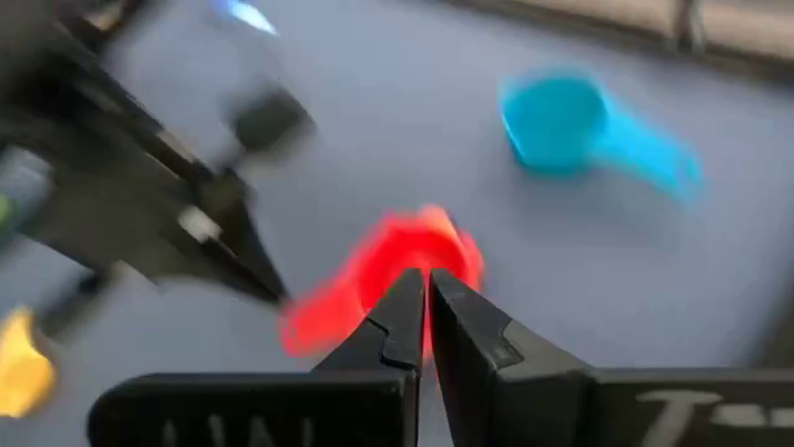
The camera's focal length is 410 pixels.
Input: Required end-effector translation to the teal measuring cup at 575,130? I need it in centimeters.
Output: 11.4cm to the right, 1.6cm up, 18.7cm forward
